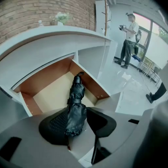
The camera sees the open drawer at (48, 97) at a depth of 8 in.
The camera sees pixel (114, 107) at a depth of 6 in.
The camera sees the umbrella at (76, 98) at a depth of 8 in.
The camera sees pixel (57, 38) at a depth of 4 in.
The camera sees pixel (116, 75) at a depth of 48 in.
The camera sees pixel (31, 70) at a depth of 4 in.
